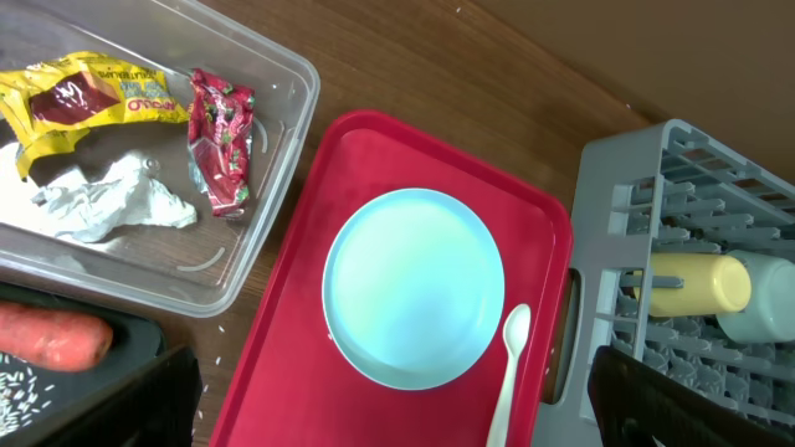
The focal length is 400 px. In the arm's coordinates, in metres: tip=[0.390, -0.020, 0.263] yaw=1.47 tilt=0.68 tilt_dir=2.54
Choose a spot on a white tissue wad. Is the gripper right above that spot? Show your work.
White tissue wad: pixel (112, 204)
Going straight down, the gripper lands at: (280, 301)
Offset right in the image ≈ -0.126 m
Offset up in the image ≈ 0.074 m
Image right, in the arm's axes = (cos(yaw), sin(yaw)) = (cos(1.47), sin(1.47)) = (0.101, 0.995)
Image up, in the arm's axes = (-sin(yaw), cos(yaw)) = (-0.995, 0.101)
Move = offset right × image right + offset up × image up = -0.126 × (0.101, 0.995) + 0.074 × (-0.995, 0.101) = (-0.086, -0.118) m
Target = tip + move = (0.390, -0.020) + (-0.086, -0.118) = (0.304, -0.138) m
Distance to move = √((-0.086)² + (-0.118)²) = 0.146 m
Lined up (within 0.02 m)? 0.146 ≥ 0.02, so no
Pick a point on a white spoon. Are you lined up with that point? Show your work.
White spoon: pixel (509, 365)
Going straight down, the gripper lands at: (280, 301)
Offset right in the image ≈ 0.232 m
Offset up in the image ≈ -0.068 m
Image right, in the arm's axes = (cos(yaw), sin(yaw)) = (cos(1.47), sin(1.47)) = (0.101, 0.995)
Image up, in the arm's axes = (-sin(yaw), cos(yaw)) = (-0.995, 0.101)
Move = offset right × image right + offset up × image up = 0.232 × (0.101, 0.995) + (-0.068) × (-0.995, 0.101) = (0.091, 0.224) m
Target = tip + move = (0.390, -0.020) + (0.091, 0.224) = (0.481, 0.204) m
Distance to move = √(0.091² + 0.224²) = 0.242 m
Lined up (within 0.02 m)? 0.242 ≥ 0.02, so no
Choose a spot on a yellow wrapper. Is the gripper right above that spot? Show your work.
Yellow wrapper: pixel (86, 101)
Going straight down, the gripper lands at: (280, 301)
Offset right in the image ≈ -0.139 m
Offset up in the image ≈ 0.138 m
Image right, in the arm's axes = (cos(yaw), sin(yaw)) = (cos(1.47), sin(1.47)) = (0.101, 0.995)
Image up, in the arm's axes = (-sin(yaw), cos(yaw)) = (-0.995, 0.101)
Move = offset right × image right + offset up × image up = -0.139 × (0.101, 0.995) + 0.138 × (-0.995, 0.101) = (-0.151, -0.124) m
Target = tip + move = (0.390, -0.020) + (-0.151, -0.124) = (0.239, -0.144) m
Distance to move = √((-0.151)² + (-0.124)²) = 0.195 m
Lined up (within 0.02 m)? 0.195 ≥ 0.02, so no
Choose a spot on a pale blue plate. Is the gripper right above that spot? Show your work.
Pale blue plate: pixel (414, 286)
Going straight down, the gripper lands at: (280, 301)
Offset right in the image ≈ 0.125 m
Offset up in the image ≈ 0.014 m
Image right, in the arm's axes = (cos(yaw), sin(yaw)) = (cos(1.47), sin(1.47)) = (0.101, 0.995)
Image up, in the arm's axes = (-sin(yaw), cos(yaw)) = (-0.995, 0.101)
Move = offset right × image right + offset up × image up = 0.125 × (0.101, 0.995) + 0.014 × (-0.995, 0.101) = (-0.001, 0.126) m
Target = tip + move = (0.390, -0.020) + (-0.001, 0.126) = (0.389, 0.106) m
Distance to move = √((-0.001)² + 0.126²) = 0.126 m
Lined up (within 0.02 m)? 0.126 ≥ 0.02, so no
